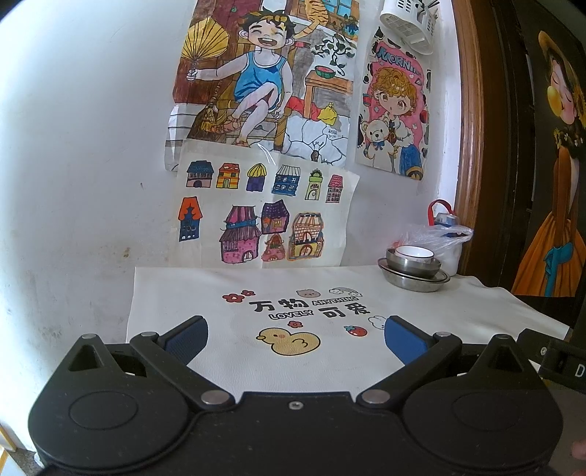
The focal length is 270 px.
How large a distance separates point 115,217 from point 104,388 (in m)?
0.45

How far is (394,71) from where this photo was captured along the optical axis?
22.32 inches

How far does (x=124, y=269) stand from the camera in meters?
0.43

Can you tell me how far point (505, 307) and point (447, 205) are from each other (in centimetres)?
33.2

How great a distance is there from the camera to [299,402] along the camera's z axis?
58 mm

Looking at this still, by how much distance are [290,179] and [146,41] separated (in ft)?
1.33

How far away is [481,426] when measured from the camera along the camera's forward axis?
4.1cm

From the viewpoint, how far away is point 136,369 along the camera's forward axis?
3.13 inches

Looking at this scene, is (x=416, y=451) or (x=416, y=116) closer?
(x=416, y=451)

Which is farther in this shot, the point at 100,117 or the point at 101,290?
the point at 101,290

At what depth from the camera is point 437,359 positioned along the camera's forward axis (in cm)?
7.5

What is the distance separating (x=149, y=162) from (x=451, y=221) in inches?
26.95

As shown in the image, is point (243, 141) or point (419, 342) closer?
point (419, 342)

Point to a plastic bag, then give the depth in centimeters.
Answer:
(439,234), 56.6 centimeters

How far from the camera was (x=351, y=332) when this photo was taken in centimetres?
33.8

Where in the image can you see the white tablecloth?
[183, 293]

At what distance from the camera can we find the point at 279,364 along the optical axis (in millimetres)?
258

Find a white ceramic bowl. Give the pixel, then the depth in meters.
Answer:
(414, 253), 0.565 meters

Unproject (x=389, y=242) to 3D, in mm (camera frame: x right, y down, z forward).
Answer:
(246, -28, 698)

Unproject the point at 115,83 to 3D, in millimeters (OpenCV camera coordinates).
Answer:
(-314, -295, 331)
